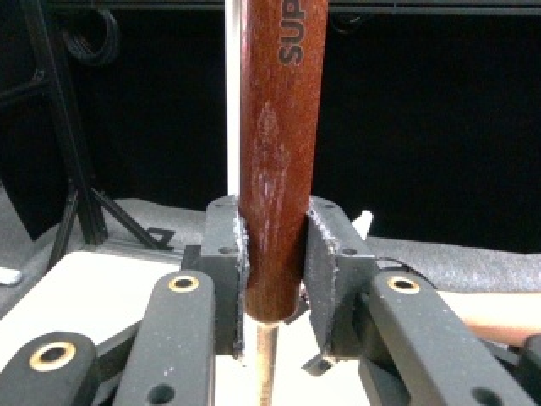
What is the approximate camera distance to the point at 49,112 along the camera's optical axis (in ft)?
4.49

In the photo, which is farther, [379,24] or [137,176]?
[137,176]

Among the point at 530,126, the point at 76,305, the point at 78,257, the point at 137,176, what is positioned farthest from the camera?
the point at 137,176

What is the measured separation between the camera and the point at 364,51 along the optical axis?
1151 mm

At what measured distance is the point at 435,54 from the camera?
1.13 m

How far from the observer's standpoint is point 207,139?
1.44 m

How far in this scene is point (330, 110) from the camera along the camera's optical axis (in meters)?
1.26

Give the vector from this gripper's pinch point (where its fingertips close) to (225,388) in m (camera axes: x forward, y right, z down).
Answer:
(0.306, -0.052, 0.207)

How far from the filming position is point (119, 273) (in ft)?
1.90

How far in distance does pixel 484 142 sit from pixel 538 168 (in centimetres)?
19.9

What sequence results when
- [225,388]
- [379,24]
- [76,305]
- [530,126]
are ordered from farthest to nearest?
[530,126] → [379,24] → [76,305] → [225,388]

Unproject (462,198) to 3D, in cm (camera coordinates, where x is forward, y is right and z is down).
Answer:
(135.9, 67.4, -1.5)

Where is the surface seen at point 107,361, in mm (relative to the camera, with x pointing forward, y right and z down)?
(60, -28, 27)

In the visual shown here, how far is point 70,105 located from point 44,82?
0.388 feet

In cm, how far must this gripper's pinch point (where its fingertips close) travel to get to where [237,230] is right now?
2.8

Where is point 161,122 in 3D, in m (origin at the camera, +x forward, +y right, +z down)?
(1.438, -0.440, -0.322)

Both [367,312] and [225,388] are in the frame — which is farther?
[225,388]

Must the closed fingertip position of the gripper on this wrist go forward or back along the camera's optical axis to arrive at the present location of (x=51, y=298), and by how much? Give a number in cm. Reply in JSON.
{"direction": "forward", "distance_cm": 41.0}

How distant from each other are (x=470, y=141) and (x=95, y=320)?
122.6cm

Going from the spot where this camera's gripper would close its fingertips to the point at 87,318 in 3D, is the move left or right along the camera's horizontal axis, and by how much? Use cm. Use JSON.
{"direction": "left", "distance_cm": 25.9}

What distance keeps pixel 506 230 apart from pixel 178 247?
4.332ft

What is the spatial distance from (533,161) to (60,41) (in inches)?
65.91

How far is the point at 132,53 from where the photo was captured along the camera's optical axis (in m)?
1.31

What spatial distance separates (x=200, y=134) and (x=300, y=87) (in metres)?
1.41

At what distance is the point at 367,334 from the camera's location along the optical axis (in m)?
0.08

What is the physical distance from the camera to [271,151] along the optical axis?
86 millimetres

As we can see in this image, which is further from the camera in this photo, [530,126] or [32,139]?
[32,139]
